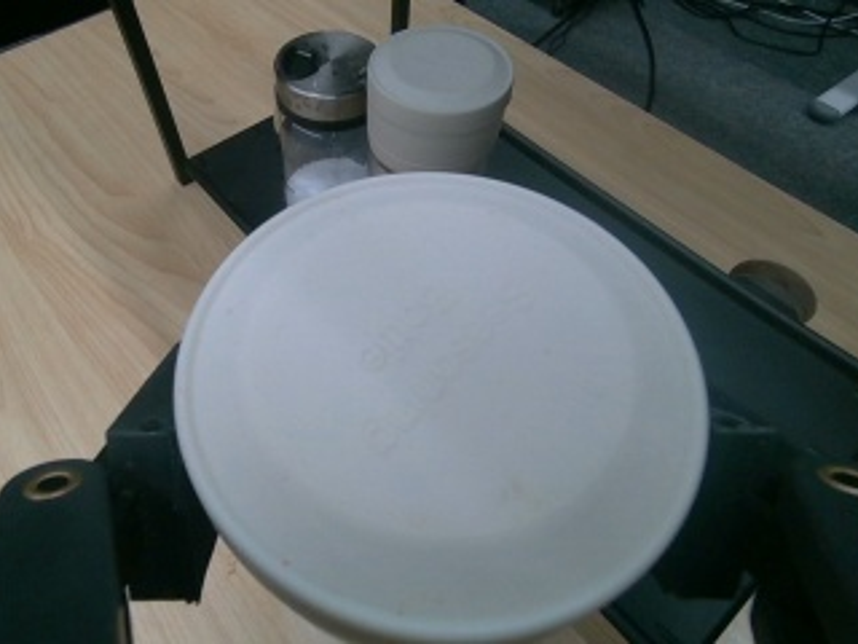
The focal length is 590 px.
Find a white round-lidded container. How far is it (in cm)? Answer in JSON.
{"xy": [441, 71], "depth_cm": 21.8}
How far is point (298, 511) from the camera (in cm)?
6.4
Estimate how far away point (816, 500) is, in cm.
6.2
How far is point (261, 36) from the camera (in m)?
0.49
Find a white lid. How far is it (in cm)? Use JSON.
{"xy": [441, 393], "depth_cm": 7.2}
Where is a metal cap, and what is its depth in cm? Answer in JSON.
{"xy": [320, 60], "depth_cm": 27.5}
